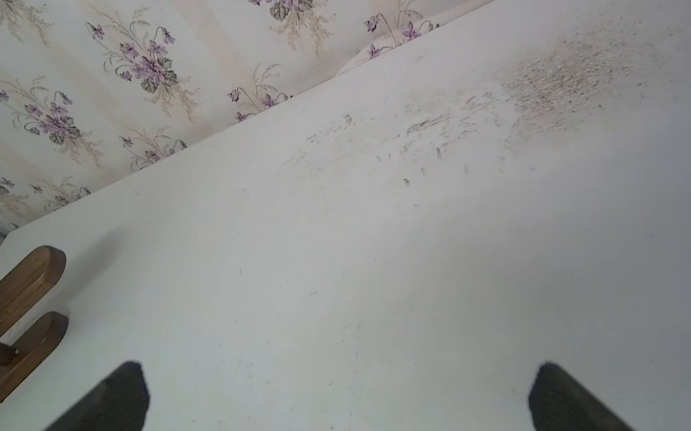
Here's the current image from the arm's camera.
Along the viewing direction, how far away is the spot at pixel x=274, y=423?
31 centimetres.
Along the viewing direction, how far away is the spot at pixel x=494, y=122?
36 centimetres.
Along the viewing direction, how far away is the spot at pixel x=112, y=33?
51 centimetres.
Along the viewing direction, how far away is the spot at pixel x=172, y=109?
60 centimetres.
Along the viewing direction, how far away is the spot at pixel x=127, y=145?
65 centimetres.
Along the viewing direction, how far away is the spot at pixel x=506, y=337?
27 centimetres.
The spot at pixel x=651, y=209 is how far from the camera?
26 centimetres.
